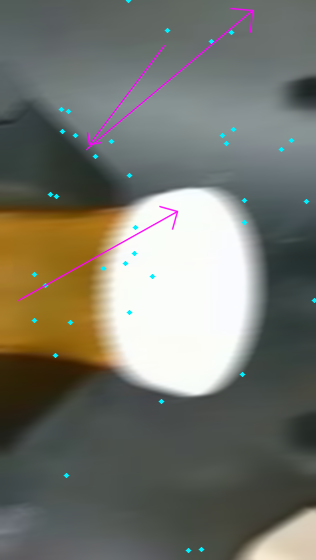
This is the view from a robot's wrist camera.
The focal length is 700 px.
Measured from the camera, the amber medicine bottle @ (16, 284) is 4 inches away.
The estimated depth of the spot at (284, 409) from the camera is 17 inches.
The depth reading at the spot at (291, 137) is 16 inches.
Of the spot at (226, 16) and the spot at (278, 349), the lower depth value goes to the spot at (226, 16).
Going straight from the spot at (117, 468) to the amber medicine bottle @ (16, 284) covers 11 inches.
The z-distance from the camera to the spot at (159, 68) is 13 inches.
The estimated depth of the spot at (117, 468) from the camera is 14 inches.
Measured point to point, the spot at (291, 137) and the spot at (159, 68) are 4 inches apart.
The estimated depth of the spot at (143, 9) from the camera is 13 inches.
